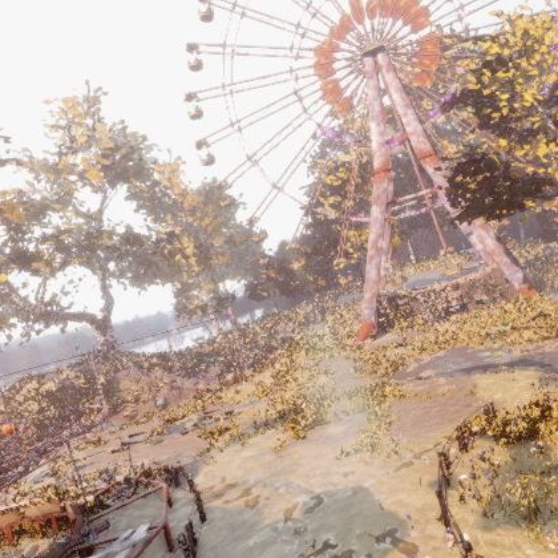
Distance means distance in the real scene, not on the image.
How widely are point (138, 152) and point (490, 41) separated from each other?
144 feet

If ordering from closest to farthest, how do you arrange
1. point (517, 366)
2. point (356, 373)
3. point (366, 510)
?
point (366, 510) < point (517, 366) < point (356, 373)

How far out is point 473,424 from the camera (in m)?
14.5

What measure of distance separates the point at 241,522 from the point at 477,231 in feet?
108

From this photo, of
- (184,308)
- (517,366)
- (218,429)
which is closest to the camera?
(517,366)

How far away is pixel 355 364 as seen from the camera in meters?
30.5

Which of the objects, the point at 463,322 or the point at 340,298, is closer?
the point at 463,322

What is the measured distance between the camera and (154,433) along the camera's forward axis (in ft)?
87.0

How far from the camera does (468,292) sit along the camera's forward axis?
39.5m

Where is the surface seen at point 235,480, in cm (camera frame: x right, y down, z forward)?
(-160, 766, 1612)

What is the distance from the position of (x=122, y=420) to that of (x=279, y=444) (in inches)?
948

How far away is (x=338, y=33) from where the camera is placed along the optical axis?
45402 mm

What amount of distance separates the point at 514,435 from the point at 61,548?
13.4m

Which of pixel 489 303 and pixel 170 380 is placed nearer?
pixel 489 303

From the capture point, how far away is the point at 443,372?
79.0ft

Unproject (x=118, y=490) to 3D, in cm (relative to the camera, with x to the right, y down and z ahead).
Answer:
(-488, 653, 1328)

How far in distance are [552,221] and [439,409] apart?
4942cm

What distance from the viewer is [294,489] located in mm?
13859

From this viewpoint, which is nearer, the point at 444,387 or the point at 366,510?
the point at 366,510

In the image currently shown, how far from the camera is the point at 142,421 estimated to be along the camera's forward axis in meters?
31.7

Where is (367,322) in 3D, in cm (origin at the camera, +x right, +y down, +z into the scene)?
(850, 415, 3995)

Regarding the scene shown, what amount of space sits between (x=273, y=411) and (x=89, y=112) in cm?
4569

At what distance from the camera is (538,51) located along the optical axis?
25.0 meters
